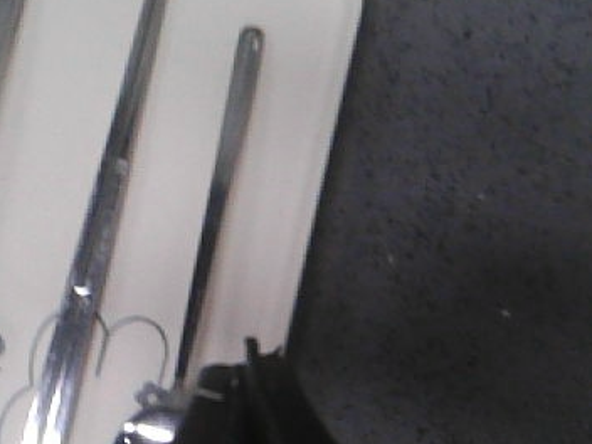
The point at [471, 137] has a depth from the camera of 311 millimetres.
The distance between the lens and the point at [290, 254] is 295 millimetres.
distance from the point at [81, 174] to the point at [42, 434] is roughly 92 millimetres
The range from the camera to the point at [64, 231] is 293 millimetres.
